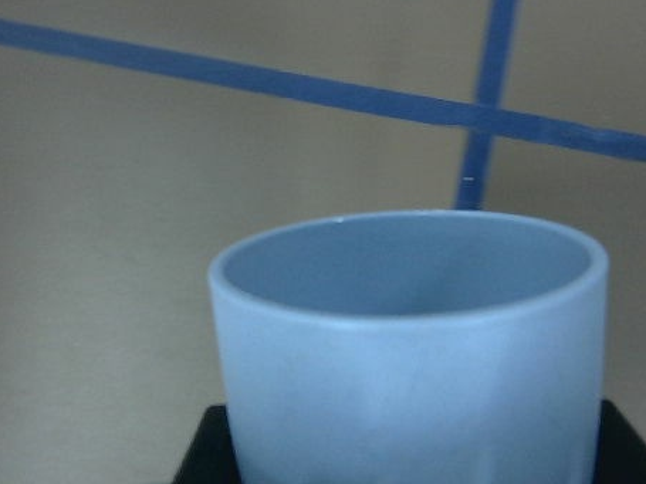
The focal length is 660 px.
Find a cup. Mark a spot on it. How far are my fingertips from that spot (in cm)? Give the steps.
Where the fingertips would meet: at (406, 428), depth ≈ 16.0 cm
Cup: at (413, 352), depth ≈ 10.9 cm
Ahead = object depth − fingertip depth = 10.9 − 16.0 = -5.1 cm
Right of the fingertips ≈ -0.3 cm
Down from the fingertips ≈ -3.1 cm
Distance = √(ahead² + right² + down²) = √((-5.1)² + (-0.3)² + (-3.1)²) = 6.0 cm
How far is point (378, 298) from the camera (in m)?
0.178
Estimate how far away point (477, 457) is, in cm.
11.6
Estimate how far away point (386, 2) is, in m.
0.248
